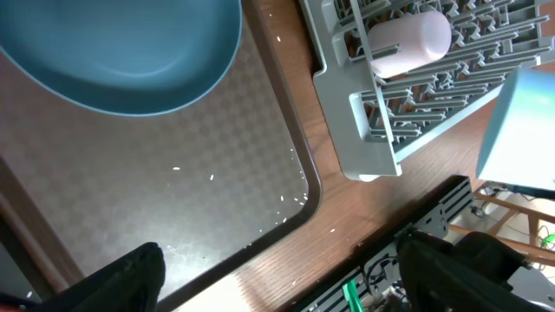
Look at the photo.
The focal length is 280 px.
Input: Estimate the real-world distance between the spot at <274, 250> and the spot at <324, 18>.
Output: About 29.9 cm apart.
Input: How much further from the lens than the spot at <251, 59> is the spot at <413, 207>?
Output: I'd say 16.8 cm.
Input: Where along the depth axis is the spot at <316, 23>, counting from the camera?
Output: Close to 33.7 cm.
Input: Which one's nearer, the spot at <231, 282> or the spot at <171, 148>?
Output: The nearer one is the spot at <171, 148>.
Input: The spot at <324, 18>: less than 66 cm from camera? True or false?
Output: True
